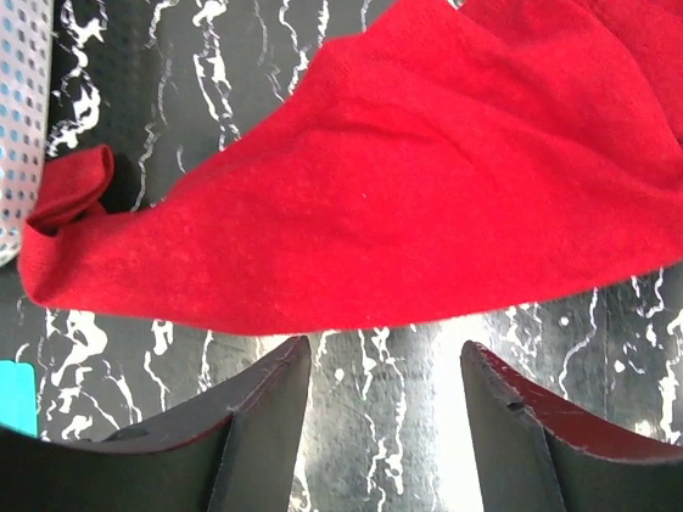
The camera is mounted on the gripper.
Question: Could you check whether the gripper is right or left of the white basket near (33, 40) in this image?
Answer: right

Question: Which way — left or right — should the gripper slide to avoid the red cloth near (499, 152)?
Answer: left

